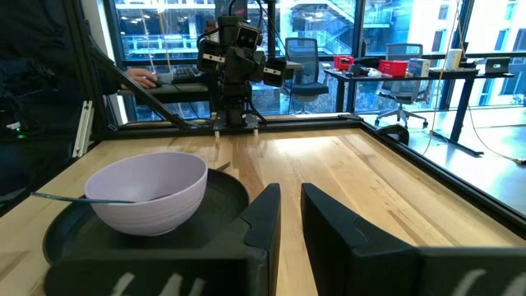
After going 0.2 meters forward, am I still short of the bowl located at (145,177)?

Yes

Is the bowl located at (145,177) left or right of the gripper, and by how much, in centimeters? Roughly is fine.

Around 20 centimeters left.

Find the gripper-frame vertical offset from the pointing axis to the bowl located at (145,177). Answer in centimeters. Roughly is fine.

Move the gripper 13 centimeters down.

